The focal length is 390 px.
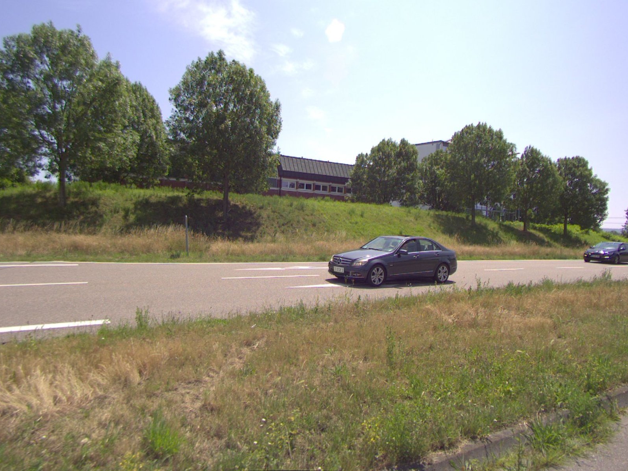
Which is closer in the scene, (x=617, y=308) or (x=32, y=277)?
(x=617, y=308)

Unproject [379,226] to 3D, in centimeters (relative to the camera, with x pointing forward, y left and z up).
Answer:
(3270, -544, 71)

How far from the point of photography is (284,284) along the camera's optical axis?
9.93 meters

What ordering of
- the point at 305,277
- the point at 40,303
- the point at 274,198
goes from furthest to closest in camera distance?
the point at 274,198, the point at 305,277, the point at 40,303

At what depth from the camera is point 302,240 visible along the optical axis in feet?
64.5

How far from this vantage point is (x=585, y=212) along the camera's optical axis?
50868 millimetres

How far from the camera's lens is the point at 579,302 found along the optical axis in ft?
24.7

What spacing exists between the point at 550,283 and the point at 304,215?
21787 millimetres

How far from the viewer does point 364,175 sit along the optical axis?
151 ft

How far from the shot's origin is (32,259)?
39.6 feet

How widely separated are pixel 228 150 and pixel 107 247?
1181 centimetres

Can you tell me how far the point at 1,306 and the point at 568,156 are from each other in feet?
195

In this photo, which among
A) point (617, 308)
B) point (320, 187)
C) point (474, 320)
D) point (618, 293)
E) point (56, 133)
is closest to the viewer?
point (474, 320)

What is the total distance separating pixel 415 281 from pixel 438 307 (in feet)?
17.7

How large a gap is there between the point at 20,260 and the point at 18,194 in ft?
43.9

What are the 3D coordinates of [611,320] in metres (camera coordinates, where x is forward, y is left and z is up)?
(6.34, -4.67, -1.28)

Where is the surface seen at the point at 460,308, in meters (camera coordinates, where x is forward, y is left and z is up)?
(6.82, -2.52, -1.21)

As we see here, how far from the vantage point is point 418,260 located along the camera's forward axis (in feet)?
39.2

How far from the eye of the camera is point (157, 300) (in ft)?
24.2

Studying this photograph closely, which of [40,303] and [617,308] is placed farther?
[617,308]

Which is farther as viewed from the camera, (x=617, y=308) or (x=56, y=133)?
(x=56, y=133)

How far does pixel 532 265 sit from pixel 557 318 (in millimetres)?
14636

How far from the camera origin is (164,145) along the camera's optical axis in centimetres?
2581
